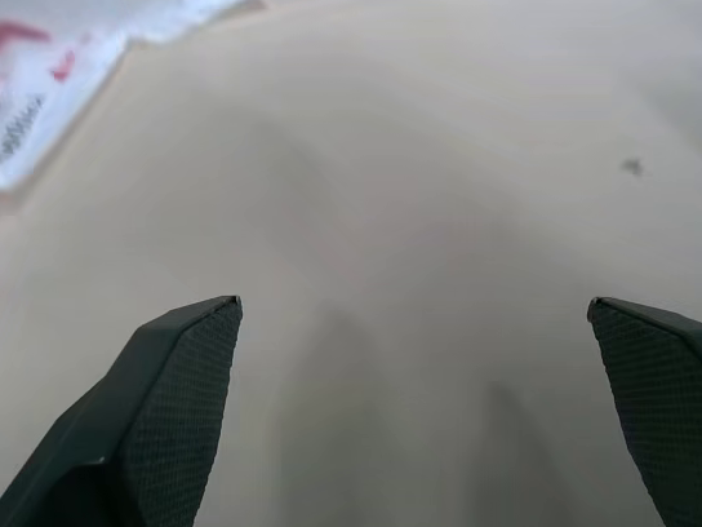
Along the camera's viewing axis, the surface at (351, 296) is 135 millimeters out.
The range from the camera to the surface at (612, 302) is 94 millimeters.
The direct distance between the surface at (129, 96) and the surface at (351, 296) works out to 144 millimeters.
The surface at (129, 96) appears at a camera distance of 214 millimeters.
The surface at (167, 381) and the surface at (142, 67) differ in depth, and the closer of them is the surface at (167, 381).
